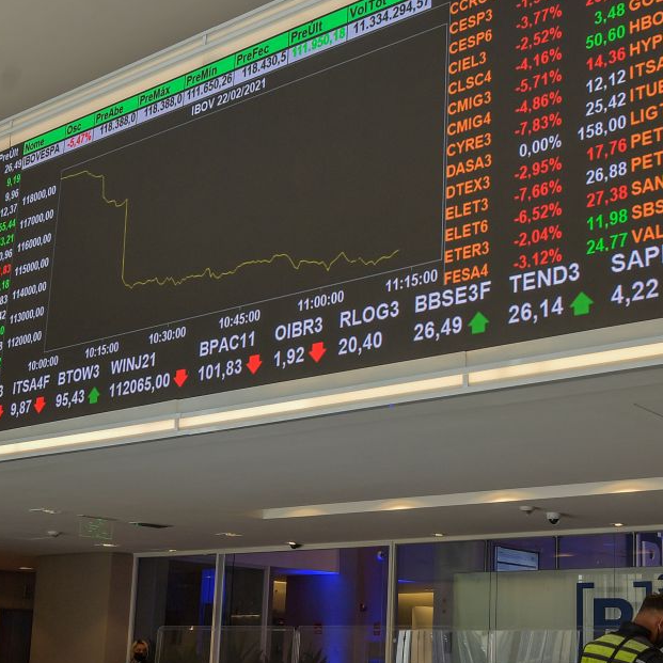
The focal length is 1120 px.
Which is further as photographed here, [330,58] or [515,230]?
[330,58]

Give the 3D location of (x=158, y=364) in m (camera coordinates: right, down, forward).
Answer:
(-0.81, 0.16, 5.28)

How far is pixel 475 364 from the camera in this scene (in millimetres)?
4088

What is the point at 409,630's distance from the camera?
7.39 m

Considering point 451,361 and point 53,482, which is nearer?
point 451,361

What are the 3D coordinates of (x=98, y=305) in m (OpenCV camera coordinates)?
(-1.17, -0.13, 5.69)

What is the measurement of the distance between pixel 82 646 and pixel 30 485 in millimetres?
6021

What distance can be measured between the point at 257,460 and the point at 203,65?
2.05 meters

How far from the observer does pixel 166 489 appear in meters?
7.26

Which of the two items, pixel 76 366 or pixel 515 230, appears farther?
pixel 76 366

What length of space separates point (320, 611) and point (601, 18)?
7778 millimetres

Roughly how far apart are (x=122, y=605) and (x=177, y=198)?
8241 mm

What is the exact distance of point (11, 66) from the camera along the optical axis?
726 centimetres

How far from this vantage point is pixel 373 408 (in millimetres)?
4409

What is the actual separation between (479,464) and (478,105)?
2.22 m

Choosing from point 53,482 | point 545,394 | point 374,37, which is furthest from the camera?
point 53,482

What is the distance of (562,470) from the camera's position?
6.04 meters

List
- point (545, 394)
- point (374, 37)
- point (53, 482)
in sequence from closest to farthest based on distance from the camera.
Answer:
point (545, 394)
point (374, 37)
point (53, 482)

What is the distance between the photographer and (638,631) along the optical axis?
5046 millimetres

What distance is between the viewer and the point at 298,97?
5104 mm

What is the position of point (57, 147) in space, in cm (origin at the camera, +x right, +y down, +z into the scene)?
(-150, -100, 624)

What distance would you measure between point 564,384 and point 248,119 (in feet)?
7.09

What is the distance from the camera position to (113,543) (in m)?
11.5
